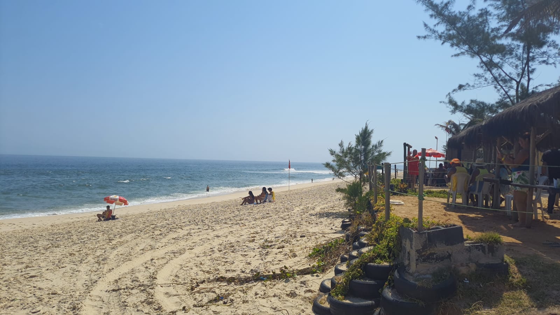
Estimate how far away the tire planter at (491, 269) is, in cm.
359.8
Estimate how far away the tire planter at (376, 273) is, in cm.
397.7
